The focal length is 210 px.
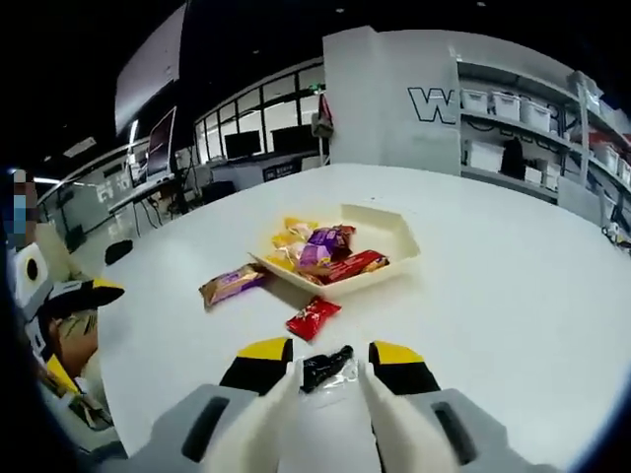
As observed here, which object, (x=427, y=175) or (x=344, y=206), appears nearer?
(x=344, y=206)

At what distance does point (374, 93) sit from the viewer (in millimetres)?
2001

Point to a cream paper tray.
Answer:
(394, 258)

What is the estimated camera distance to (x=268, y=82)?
10.164 ft

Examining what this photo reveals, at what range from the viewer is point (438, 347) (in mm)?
142

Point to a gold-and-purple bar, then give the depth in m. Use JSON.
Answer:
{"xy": [231, 285], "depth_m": 0.212}

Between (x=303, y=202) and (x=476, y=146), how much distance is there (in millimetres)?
2078

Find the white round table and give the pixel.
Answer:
(513, 296)

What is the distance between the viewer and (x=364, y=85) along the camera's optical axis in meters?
1.982

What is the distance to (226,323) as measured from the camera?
181 millimetres

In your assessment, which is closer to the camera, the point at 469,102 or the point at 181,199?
the point at 181,199

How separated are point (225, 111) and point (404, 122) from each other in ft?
14.328

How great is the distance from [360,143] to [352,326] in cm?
263.8

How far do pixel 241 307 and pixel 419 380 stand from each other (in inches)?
7.40

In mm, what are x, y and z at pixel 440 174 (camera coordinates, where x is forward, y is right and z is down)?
(825, 523, -339)

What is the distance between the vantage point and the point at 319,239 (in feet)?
0.811

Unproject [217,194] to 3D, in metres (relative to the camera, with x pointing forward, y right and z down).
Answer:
(2.281, -1.379, -0.663)

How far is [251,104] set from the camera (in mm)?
3540

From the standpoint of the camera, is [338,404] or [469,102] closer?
[338,404]

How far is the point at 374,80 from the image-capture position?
1909mm

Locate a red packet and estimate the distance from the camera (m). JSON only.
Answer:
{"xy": [313, 317], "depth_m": 0.173}
